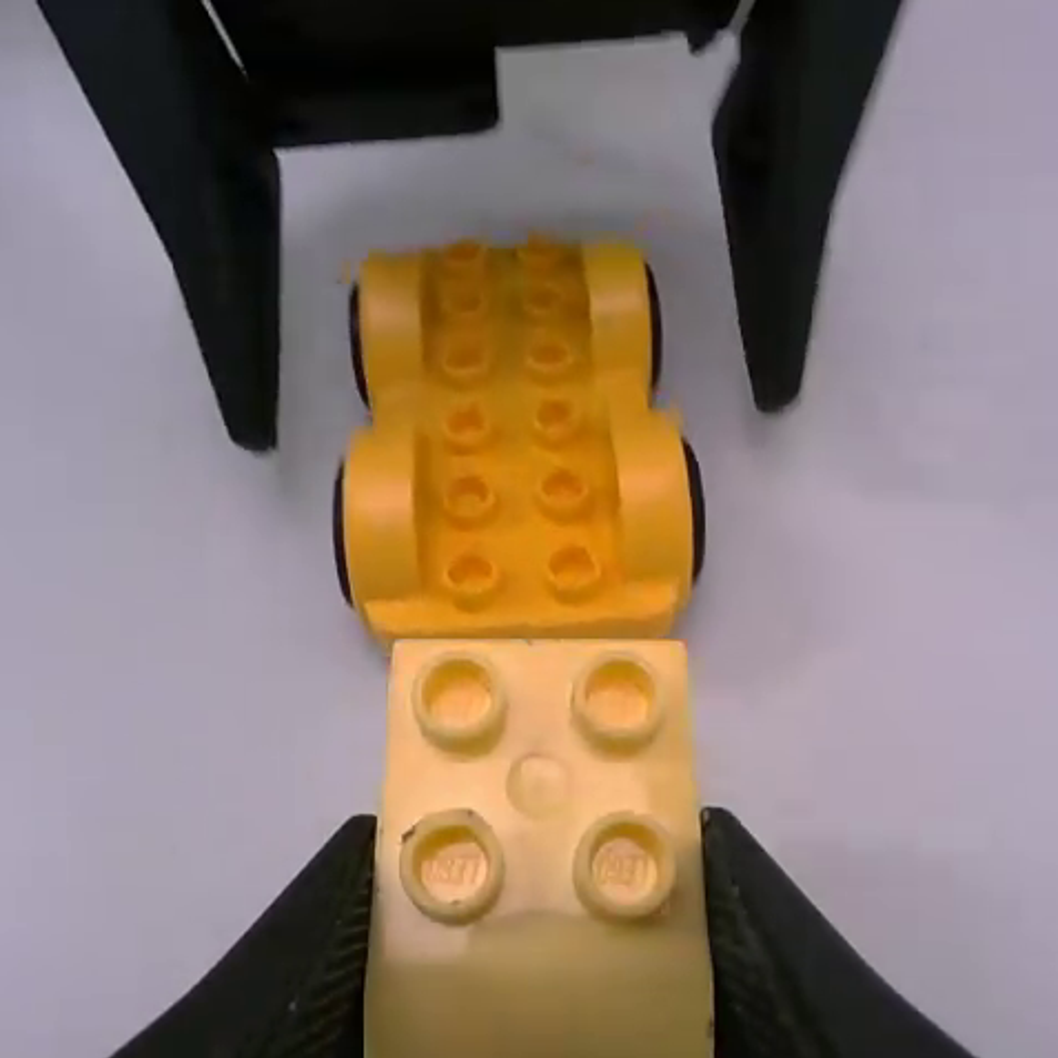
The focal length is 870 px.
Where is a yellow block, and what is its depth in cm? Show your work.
Position in the image: (540, 888)
Edges: (378, 852), (699, 852)
Span in the image = 699 - 378 = 321 px
Real span ≈ 3.1 cm
Depth = focal length * real span / span in the image = 870 * 3.1 / 321 = 8.4 cm
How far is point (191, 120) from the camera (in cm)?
13.2
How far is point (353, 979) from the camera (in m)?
0.076
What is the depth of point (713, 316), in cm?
20.3
